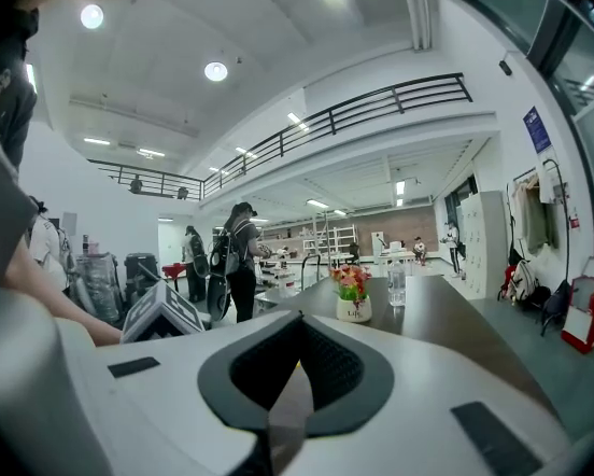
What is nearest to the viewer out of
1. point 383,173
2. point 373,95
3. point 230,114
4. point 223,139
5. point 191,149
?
point 373,95

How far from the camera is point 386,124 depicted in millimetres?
1852

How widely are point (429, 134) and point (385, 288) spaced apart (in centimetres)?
229.5

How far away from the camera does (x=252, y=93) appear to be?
3.317 metres

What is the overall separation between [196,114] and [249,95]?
6.539 ft

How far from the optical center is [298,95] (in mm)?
3402

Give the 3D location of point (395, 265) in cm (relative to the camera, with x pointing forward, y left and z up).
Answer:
(57.0, -38.5, -11.0)

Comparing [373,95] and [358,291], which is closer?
[358,291]

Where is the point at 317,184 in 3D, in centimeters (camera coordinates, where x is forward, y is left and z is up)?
(379.3, -50.1, 129.3)

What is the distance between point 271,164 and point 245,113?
2143mm

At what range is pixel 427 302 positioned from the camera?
1.708 ft

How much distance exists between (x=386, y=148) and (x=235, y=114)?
417.2 cm

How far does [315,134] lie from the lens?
2.807 metres

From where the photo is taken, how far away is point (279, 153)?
10.900 ft

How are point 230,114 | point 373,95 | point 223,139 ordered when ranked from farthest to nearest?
point 223,139 → point 230,114 → point 373,95

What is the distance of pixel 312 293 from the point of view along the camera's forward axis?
87.6 centimetres

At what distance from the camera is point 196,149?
5.018m

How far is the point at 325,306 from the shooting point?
0.676m

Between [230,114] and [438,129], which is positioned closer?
[438,129]

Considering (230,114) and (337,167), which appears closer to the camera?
(337,167)

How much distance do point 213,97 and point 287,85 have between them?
229.8 cm

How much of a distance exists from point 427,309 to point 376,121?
8.578 feet

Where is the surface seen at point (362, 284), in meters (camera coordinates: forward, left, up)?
(0.488, -0.208, -0.152)
